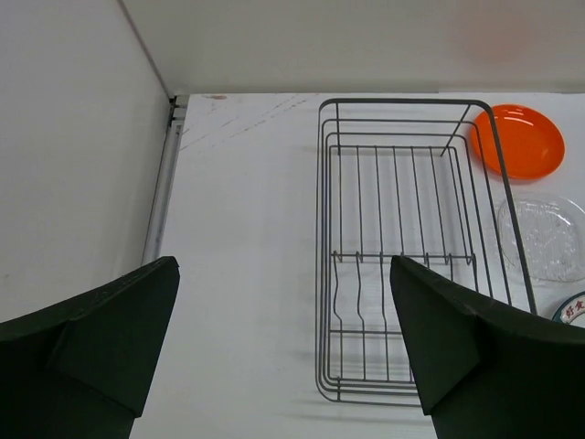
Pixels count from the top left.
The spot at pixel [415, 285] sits 12.2 centimeters from the camera.
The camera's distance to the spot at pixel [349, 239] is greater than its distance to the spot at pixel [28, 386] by 49.2 centimeters.
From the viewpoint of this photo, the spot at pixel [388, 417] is 46.0 centimeters away.
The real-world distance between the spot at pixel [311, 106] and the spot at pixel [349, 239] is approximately 26.7 centimeters.
